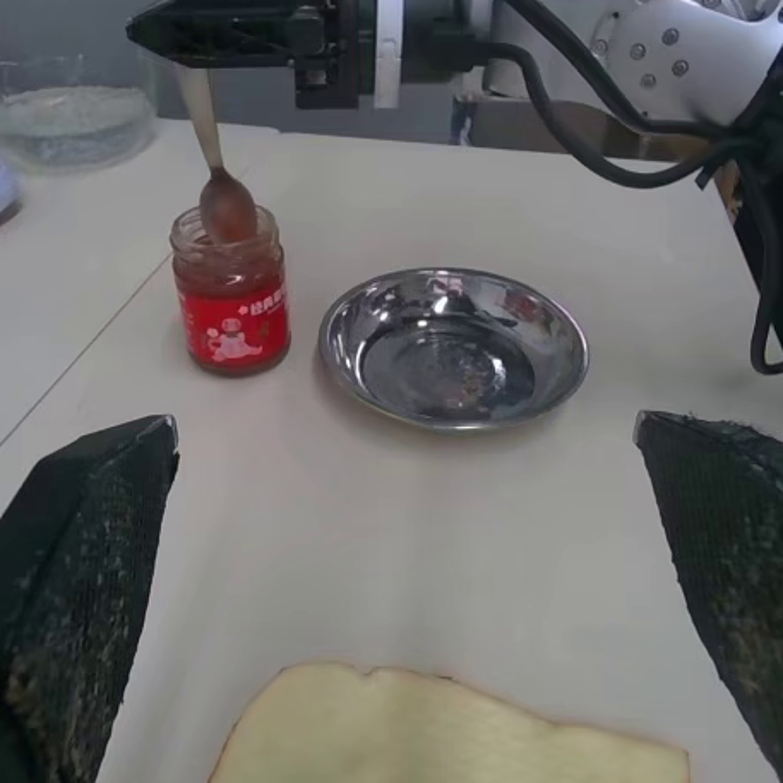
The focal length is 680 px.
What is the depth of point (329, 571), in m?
0.274
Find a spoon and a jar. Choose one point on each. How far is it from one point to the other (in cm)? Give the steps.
Spoon: pixel (227, 208), depth ~ 32.2 cm
Jar: pixel (232, 285), depth ~ 32.9 cm
Difference across the image ~ 3.6 cm
Depth difference = 32.9 - 32.2 = 0.7 cm
Straight-line distance = sqrt(difference across the image**2 + depth difference**2) = sqrt(3.6**2 + 0.7**2) = 3.7 cm
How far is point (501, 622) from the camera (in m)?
0.255
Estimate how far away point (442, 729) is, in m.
0.213
